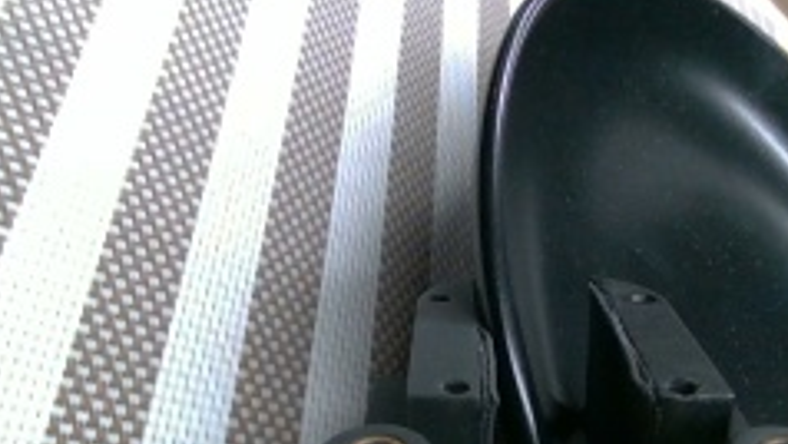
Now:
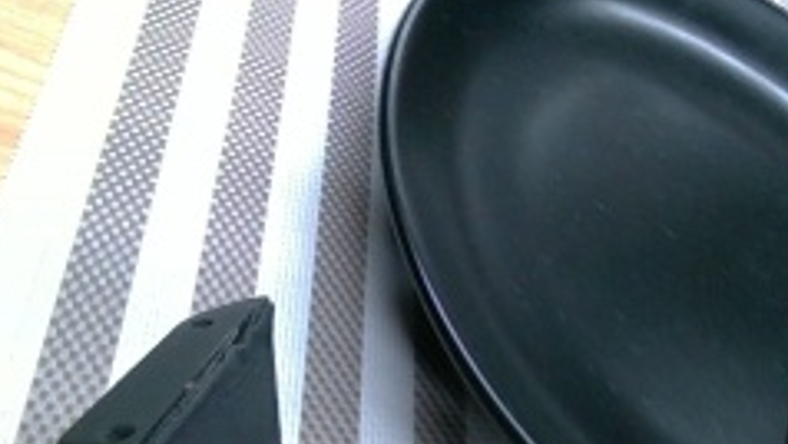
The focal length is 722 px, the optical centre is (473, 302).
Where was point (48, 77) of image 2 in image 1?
out of view
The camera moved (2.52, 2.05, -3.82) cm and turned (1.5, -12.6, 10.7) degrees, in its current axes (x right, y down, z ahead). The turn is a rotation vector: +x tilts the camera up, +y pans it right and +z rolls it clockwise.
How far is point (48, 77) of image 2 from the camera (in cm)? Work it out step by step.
Same point in image 1: out of view, so can't triangulate
Depth ≈ 14.7 cm
